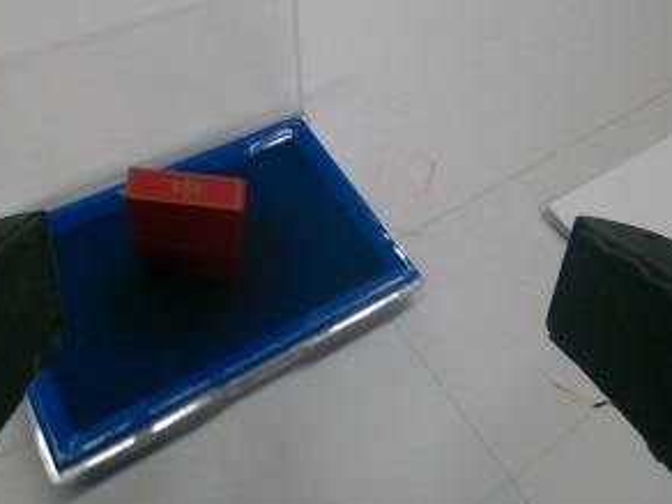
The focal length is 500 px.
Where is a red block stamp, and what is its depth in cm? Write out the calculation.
Position in the image: (182, 217)
Edge pixels: (129, 216), (242, 228)
Size in the image = √((242 - 129)² + (228 - 216)²) = 114 px
Real size ≈ 3.2 cm
Distance from the camera = focal length × real size / size in the image = 500 × 3.2 / 114 = 14.0 cm
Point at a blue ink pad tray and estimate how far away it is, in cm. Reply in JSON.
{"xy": [325, 247], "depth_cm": 18.0}
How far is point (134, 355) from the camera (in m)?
0.155
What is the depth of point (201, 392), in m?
0.152
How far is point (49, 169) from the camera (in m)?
0.200
